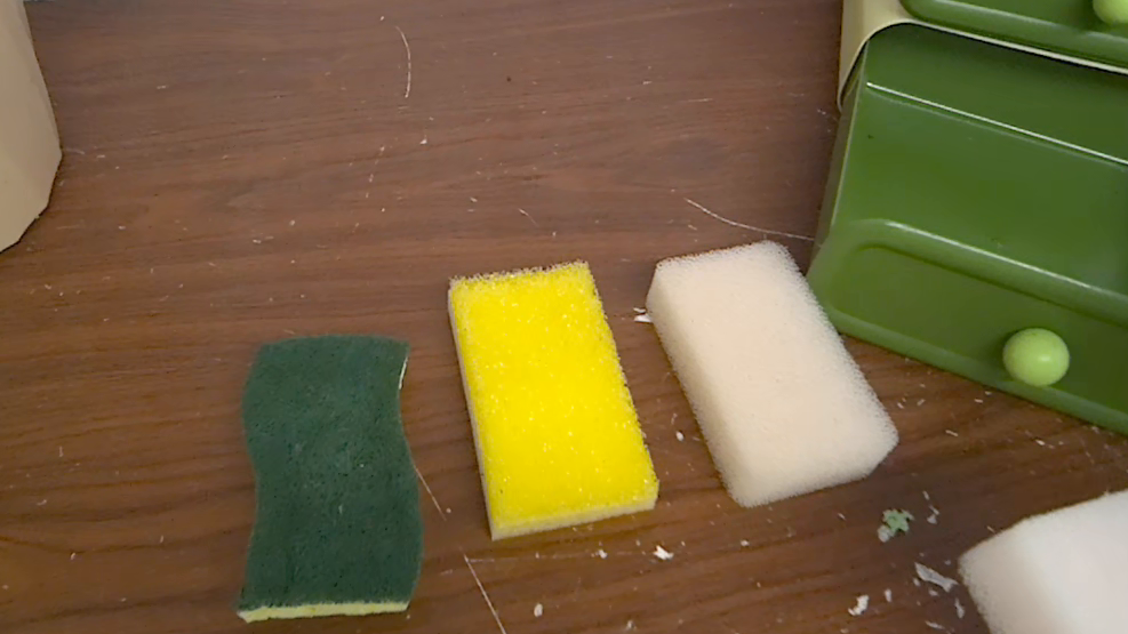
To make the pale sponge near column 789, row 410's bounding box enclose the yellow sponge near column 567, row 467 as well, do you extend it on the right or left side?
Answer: left
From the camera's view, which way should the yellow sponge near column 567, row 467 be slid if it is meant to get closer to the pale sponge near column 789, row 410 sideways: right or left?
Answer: right
